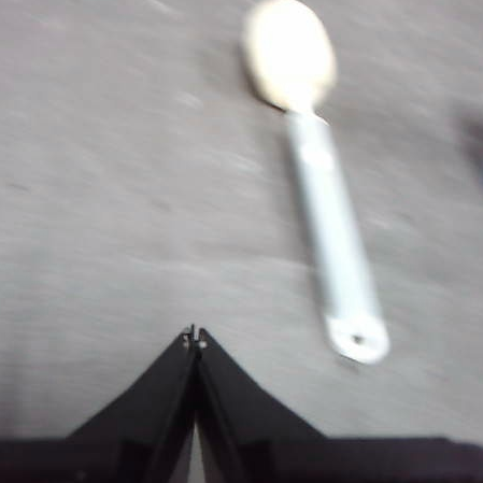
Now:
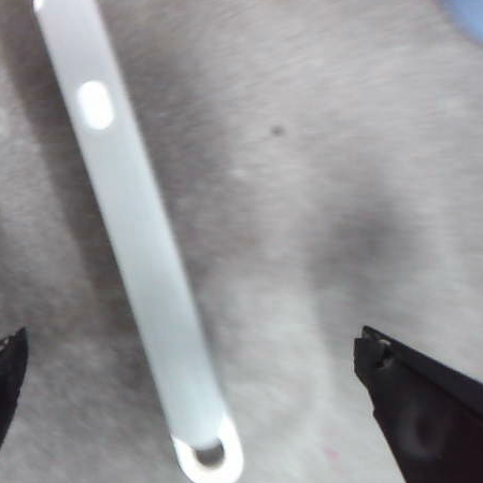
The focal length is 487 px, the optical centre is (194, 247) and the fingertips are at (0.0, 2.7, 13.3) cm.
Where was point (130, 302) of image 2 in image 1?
[322, 245]
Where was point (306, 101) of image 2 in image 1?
[419, 208]
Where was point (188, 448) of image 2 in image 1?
[348, 327]
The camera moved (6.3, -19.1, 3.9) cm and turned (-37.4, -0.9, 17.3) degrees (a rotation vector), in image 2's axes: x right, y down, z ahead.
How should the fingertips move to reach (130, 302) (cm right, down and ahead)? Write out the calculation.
Same point in image 1: (322, 245)
Lens distortion: small
Without the rotation = (322, 245) rotated by (37.4, 0.9, -17.3) degrees = (302, -183)
Disparity in y = -183 - 302 = -485 px
Pixels from centre = -183 - 247 = -430 px
Depth = (focal length * move down - pixels from centre * move ahead) / disparity = (487 * (-19.1) - (-430) * 3.9) / (-485) = (-9301.7 - (-1677)) / (-485) = -7624.7 / (-485) = 15.7 cm
Right of the camera = (x - centre x) * depth / focal length = (130 - 194) * 15.7 / 487 = -2.1 cm
Down from the camera = (y - centre y) * depth / focal length = (302 - 247) * 15.7 / 487 = 1.8 cm
From the fingertips = (right, down, depth) - fingertips = (-2.1, 1.8, 15.7) - (0.0, 2.7, 13.3) = (-2.1, -0.9, 2.4) cm
If I closed now, would that point be between the fingertips? no
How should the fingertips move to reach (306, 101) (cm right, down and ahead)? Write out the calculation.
Same point in image 1: (419, 208)
Lens distortion: small
Without the rotation = (419, 208) rotated by (37.4, 0.9, -17.3) degrees = (431, -301)
Disparity in y = -301 - 101 = -402 px
Pixels from centre = -301 - 247 = -548 px
Depth = (focal length * move down - pixels from centre * move ahead) / disparity = (487 * (-19.1) - (-548) * 3.9) / (-402) = (-9301.7 - (-2137.2)) / (-402) = -7164.5 / (-402) = 17.8 cm
Right of the camera = (x - centre x) * depth / focal length = (306 - 194) * 17.8 / 487 = 4.1 cm
Down from the camera = (y - centre y) * depth / focal length = (101 - 247) * 17.8 / 487 = -5.3 cm
From the fingertips = (right, down, depth) - fingertips = (4.1, -5.3, 17.8) - (0.0, 2.7, 13.3) = (4.1, -8.0, 4.5) cm
If I closed now, would that point be between the fingertips? no
